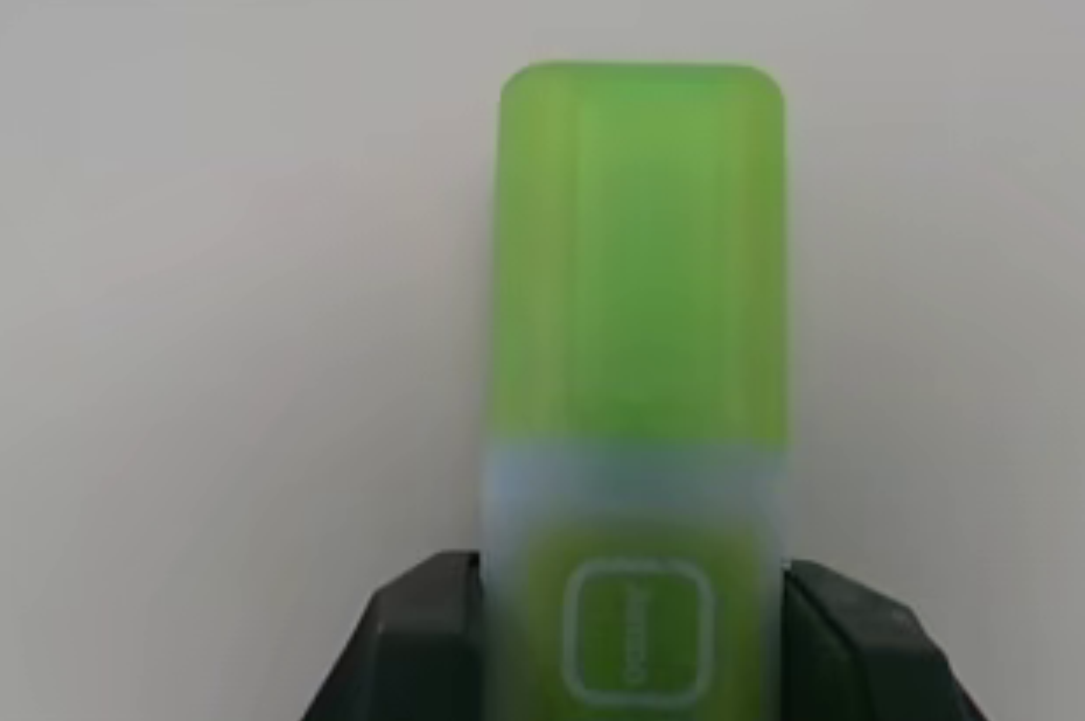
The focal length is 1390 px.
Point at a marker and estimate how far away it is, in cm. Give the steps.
Pixel: (635, 463)
Edge pixels: (485, 605), (775, 611)
Apparent size = sqrt((775 - 485)**2 + (611 - 605)**2) = 290 px
Real size ~ 2.2 cm
Distance from the camera = focal length * real size / apparent size = 1390 * 2.2 / 290 = 10.5 cm
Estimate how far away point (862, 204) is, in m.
0.144
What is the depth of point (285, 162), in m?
0.157
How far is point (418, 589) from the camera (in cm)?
10.7
